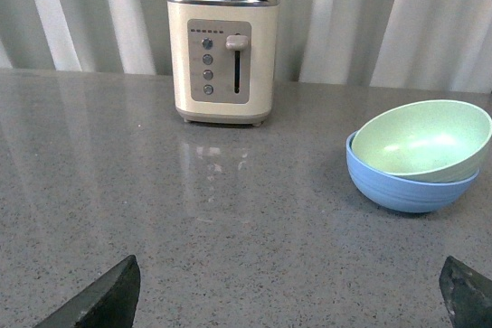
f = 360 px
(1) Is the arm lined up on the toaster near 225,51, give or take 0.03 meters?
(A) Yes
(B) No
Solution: B
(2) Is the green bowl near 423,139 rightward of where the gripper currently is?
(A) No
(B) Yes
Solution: B
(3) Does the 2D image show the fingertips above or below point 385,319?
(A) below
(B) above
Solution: B
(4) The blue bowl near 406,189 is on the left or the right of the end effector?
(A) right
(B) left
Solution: A
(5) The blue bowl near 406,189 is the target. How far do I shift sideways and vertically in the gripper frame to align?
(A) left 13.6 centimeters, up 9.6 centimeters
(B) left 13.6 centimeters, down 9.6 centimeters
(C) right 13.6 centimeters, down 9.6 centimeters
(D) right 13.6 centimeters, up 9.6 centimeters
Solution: C
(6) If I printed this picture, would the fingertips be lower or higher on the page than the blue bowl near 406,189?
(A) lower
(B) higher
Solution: A
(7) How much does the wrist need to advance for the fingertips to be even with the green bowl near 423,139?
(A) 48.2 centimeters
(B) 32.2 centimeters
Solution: B
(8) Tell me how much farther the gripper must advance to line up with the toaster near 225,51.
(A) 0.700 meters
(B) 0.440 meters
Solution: B
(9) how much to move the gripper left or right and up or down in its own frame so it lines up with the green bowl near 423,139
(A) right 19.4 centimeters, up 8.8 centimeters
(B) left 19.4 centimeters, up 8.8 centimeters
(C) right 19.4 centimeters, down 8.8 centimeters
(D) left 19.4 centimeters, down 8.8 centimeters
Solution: C
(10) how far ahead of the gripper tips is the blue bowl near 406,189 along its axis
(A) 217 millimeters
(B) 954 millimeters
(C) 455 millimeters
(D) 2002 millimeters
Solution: A
